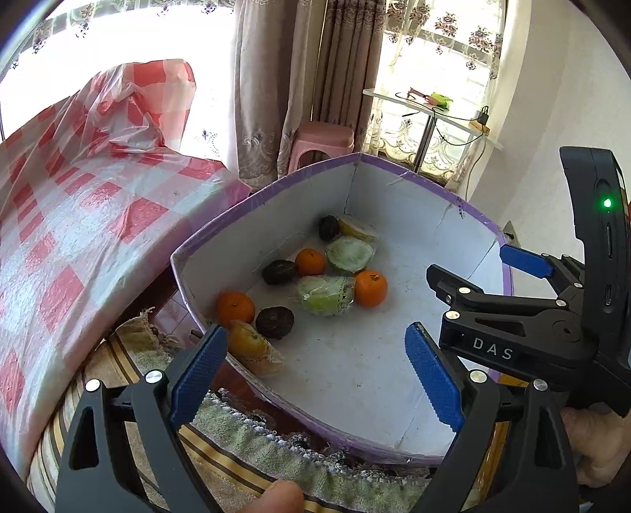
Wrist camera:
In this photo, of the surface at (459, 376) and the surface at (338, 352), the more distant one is the surface at (338, 352).
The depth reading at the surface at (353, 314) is 0.281 meters.
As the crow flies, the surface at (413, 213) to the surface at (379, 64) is 1.344 meters.
